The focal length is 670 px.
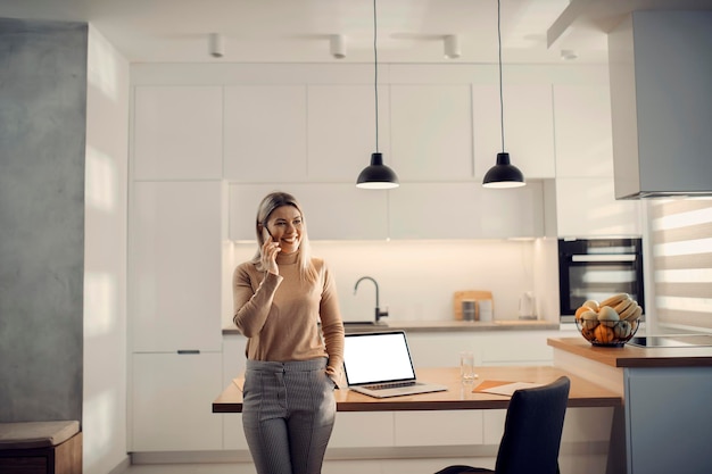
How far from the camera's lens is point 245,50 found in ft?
14.8

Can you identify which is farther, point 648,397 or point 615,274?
point 615,274

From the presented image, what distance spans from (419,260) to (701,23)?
8.78 feet

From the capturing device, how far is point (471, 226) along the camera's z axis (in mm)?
4938

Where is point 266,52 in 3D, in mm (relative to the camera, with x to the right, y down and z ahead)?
(-606, -1250, 4578)

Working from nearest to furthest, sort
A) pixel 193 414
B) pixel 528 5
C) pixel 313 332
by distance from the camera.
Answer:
pixel 313 332 → pixel 528 5 → pixel 193 414

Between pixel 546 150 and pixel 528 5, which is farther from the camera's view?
pixel 546 150

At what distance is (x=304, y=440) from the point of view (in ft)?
7.70

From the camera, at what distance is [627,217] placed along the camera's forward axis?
189 inches

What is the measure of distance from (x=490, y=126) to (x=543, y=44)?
684 mm

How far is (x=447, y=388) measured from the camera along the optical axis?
2.75 m

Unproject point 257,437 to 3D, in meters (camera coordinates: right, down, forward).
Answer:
(-0.34, 0.69, 2.32)

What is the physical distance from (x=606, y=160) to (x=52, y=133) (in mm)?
3675

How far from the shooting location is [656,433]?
8.86ft

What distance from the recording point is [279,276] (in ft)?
7.84

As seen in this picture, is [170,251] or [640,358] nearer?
[640,358]

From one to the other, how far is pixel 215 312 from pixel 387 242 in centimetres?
145

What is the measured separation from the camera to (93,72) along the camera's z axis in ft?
13.3

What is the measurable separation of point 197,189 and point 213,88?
0.73 m

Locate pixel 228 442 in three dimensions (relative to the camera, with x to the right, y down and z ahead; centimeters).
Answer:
(-87, 140, 459)

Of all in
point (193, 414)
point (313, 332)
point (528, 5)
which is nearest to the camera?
point (313, 332)

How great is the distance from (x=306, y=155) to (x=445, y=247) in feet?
4.45

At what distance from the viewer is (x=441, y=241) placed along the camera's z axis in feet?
17.4
